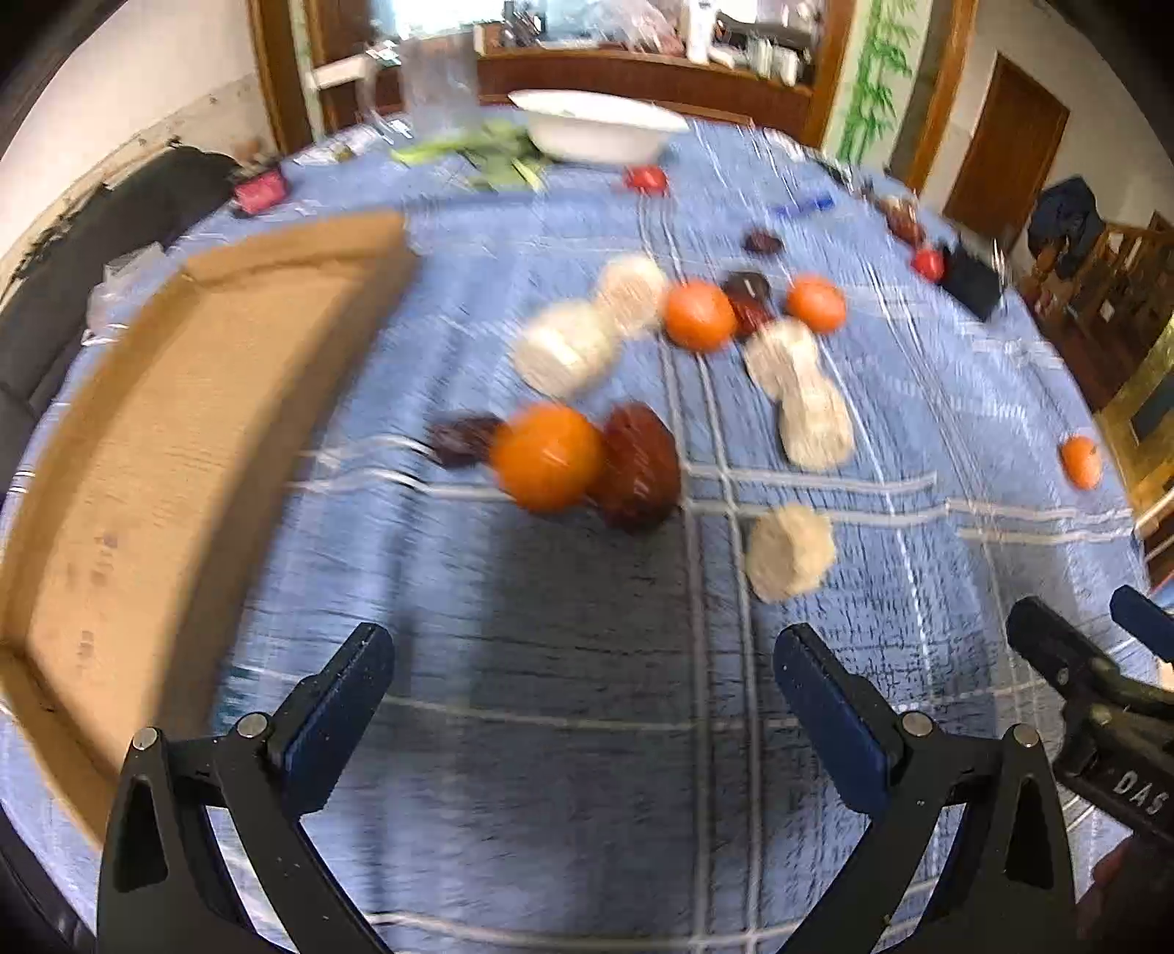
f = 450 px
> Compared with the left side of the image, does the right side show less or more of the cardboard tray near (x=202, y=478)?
less
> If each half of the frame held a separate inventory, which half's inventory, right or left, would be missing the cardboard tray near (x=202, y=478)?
right
